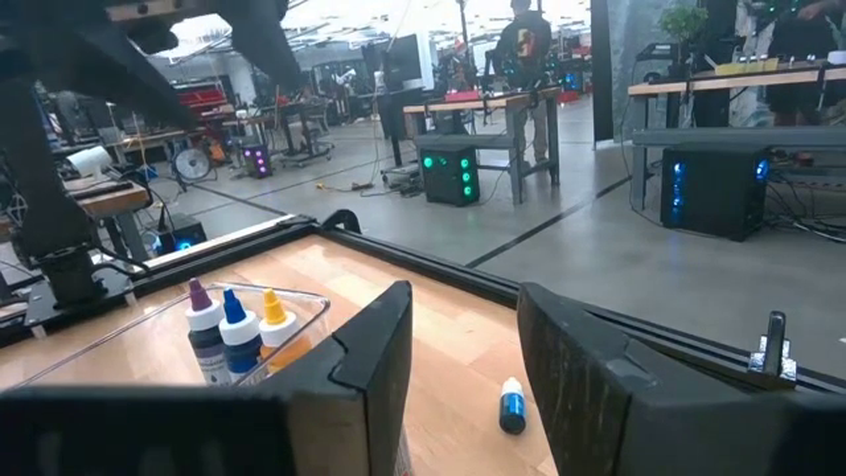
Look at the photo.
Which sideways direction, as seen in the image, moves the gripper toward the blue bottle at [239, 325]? left
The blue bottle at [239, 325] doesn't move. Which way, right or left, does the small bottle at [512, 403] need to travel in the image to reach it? left
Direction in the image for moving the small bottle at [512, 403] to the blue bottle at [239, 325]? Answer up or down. up
